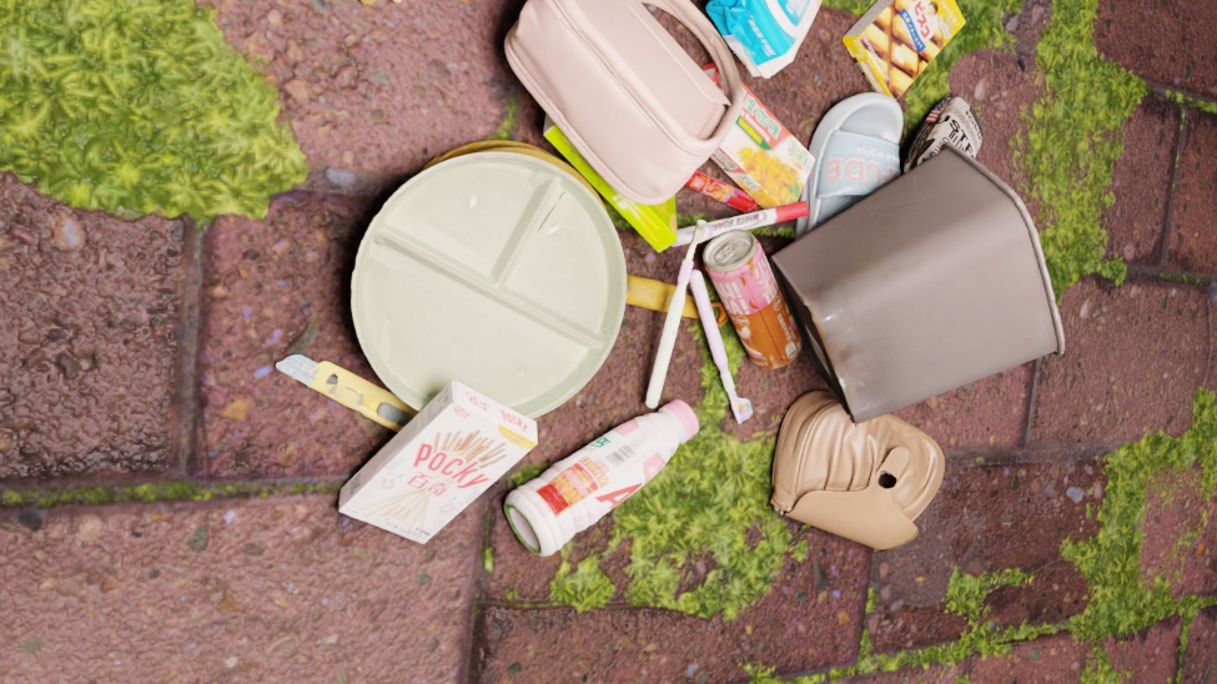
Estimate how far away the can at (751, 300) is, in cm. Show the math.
Opposite edges: (721, 234), (787, 365)
Real size parallel to the image plane: about 14.5 cm
Size in the image = sqrt((787 - 721)^2 + (365 - 234)^2) = 147 px
Focal length: about 1150 px
Distance from the camera = focal length * real size / size in the image = 1150 * 14.5 / 147 = 113.4 cm
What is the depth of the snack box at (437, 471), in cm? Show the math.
Opposite edges: (375, 526), (502, 405)
Real size parallel to the image plane: about 14.5 cm
Size in the image = sqrt((502 - 375)^2 + (526 - 405)^2) = 175 px
Distance from the camera = focal length * real size / size in the image = 1150 * 14.5 / 175 = 95.3 cm
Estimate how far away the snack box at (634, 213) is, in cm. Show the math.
Opposite edges: (544, 119), (674, 241)
Real size parallel to the image plane: about 16.0 cm
Size in the image = sqrt((674 - 544)^2 + (241 - 119)^2) = 178 px
Distance from the camera = focal length * real size / size in the image = 1150 * 16.0 / 178 = 103.4 cm
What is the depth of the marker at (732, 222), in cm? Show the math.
Opposite edges: (675, 237), (807, 205)
Real size parallel to the image plane: about 13.3 cm
Size in the image = sqrt((807 - 675)^2 + (237 - 205)^2) = 136 px
Distance from the camera = focal length * real size / size in the image = 1150 * 13.3 / 136 = 112.5 cm
